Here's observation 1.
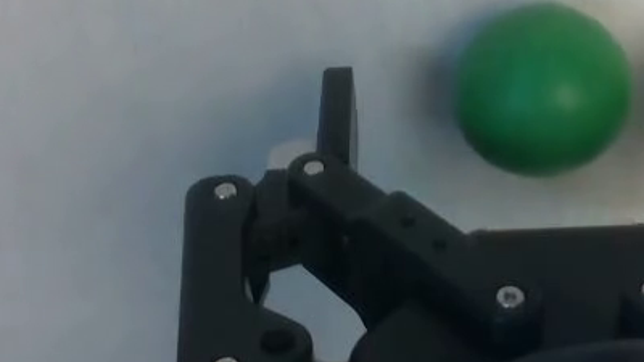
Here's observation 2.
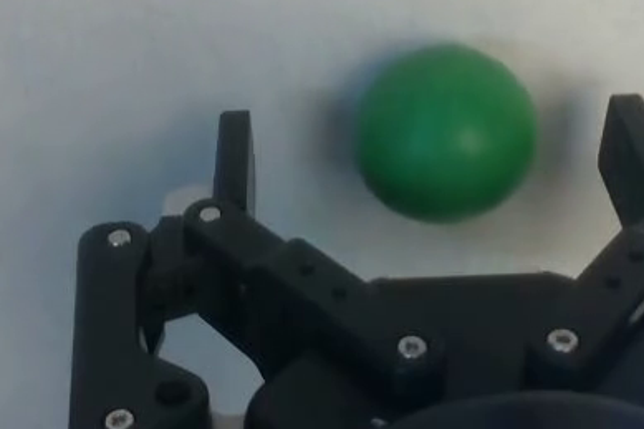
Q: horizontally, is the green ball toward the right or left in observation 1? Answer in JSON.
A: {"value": "right"}
